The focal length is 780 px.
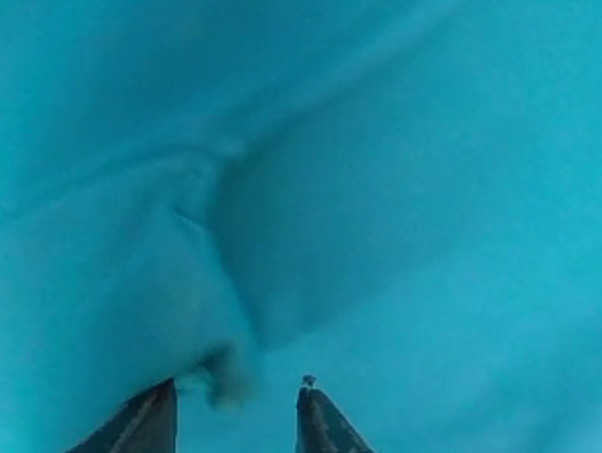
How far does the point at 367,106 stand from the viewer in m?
0.15

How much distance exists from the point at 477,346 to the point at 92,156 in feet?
0.32

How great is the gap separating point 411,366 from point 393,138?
5.5cm

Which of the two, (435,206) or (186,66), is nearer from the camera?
(186,66)

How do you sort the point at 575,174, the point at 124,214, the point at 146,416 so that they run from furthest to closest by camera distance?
the point at 575,174 > the point at 124,214 > the point at 146,416

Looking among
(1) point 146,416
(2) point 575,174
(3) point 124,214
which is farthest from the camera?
(2) point 575,174

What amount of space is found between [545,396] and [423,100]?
0.281 ft

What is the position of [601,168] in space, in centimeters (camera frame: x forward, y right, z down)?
(16.8, 6.3, -1.2)

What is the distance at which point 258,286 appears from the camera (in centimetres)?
15.8

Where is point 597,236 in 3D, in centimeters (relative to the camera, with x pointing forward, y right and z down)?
(17.5, 6.5, 0.2)

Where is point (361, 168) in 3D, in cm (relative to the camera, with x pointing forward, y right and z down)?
(15.3, 1.2, -1.1)

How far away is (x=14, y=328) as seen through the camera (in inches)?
5.68

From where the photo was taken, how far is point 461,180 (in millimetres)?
160

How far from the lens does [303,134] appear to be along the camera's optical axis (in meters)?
0.15

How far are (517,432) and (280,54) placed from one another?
0.11 metres

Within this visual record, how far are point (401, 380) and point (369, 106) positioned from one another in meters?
0.07

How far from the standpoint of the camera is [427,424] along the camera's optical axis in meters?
0.19

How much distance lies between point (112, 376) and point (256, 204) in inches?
1.81

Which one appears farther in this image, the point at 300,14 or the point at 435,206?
the point at 435,206

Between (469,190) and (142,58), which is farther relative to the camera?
(469,190)

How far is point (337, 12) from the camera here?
0.14m

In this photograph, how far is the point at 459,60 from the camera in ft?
0.49

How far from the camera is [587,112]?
0.528ft
